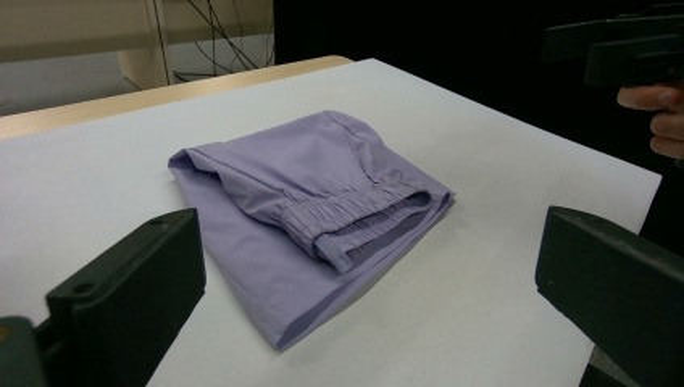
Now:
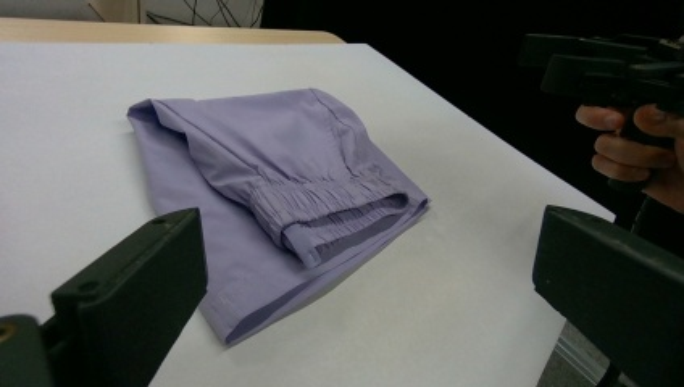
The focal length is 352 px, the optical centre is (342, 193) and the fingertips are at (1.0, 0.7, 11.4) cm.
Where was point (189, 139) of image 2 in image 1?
[221, 176]
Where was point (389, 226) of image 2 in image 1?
[416, 224]
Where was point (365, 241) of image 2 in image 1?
[394, 241]
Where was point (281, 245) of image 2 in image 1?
[315, 256]
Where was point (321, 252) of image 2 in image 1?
[353, 257]
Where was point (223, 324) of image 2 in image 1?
[273, 332]
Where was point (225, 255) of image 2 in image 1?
[266, 272]
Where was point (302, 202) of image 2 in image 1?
[328, 214]
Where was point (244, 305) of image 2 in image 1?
[288, 313]
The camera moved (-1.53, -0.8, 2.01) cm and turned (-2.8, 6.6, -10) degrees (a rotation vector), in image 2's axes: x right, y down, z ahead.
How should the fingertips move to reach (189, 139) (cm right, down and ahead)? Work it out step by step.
Match in image 1: (221, 176)
Lens distortion: small
Without the rotation = (221, 176) rotated by (2.8, -6.6, 10) degrees = (180, 132)
Disparity in x = 180 - 189 = -9 px, too small to triangulate
Depth ≈ 26.0 cm
Right of the camera = (x - centre x) * depth / focal length = (189 - 342) * 26.0 / 352 = -11.3 cm
Down from the camera = (y - centre y) * depth / focal length = (139 - 193) * 26.0 / 352 = -4.0 cm
From the fingertips = (right, down, depth) - fingertips = (-11.3, -4.0, 26.0) - (1.0, 0.7, 11.4) = (-12.3, -4.7, 14.6) cm
Is that point where the fingertips would close? no
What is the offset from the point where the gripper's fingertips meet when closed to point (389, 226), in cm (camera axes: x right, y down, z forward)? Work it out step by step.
Match in image 1: (416, 224)
Lens distortion: small
Without the rotation = (416, 224) rotated by (2.8, -6.6, 10) degrees = (370, 215)
Disparity in x = 370 - 389 = -19 px
Pixels from centre = 370 - 342 = 28 px
Depth = (focal length * move right - pixels from centre * move ahead) / disparity = (352 * (-1.53) - 28 * 2.01) / (-19) = (-538.56 - 56.28) / (-19) = -594.84 / (-19) = 31.3 cm
Right of the camera = (x - centre x) * depth / focal length = (389 - 342) * 31.3 / 352 = 4.2 cm
Down from the camera = (y - centre y) * depth / focal length = (226 - 193) * 31.3 / 352 = 2.9 cm
From the fingertips = (right, down, depth) - fingertips = (4.2, 2.9, 31.3) - (1.0, 0.7, 11.4) = (3.2, 2.2, 19.9) cm
Is that point where the fingertips would close? no
